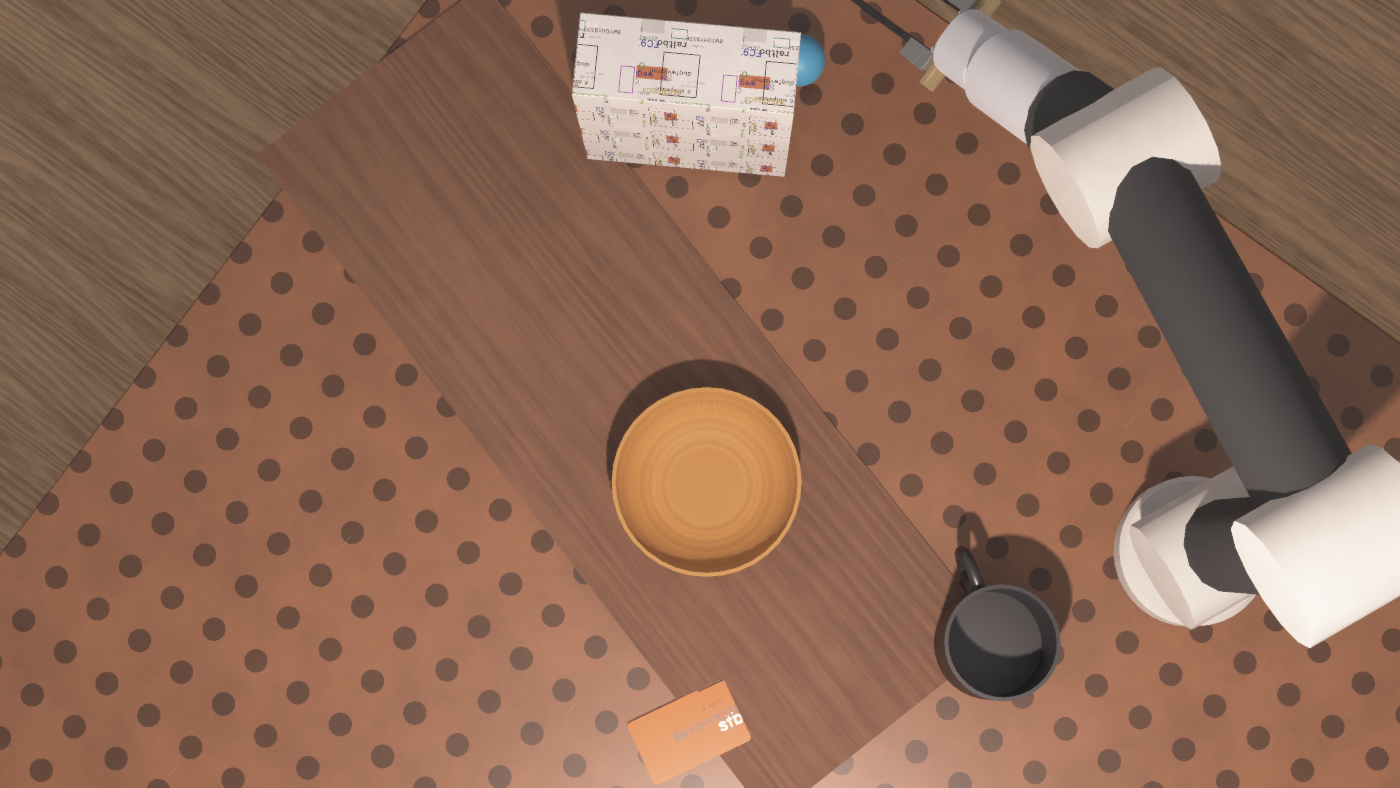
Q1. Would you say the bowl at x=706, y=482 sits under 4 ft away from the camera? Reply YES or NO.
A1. NO

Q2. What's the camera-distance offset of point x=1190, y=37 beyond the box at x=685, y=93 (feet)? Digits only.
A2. 3.6

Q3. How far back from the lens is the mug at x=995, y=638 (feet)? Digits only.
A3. 6.1

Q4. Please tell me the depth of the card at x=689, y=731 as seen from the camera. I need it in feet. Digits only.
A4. 6.1

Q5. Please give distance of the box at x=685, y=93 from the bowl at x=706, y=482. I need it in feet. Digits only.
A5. 1.1

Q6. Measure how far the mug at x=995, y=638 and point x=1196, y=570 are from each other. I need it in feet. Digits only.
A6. 0.7

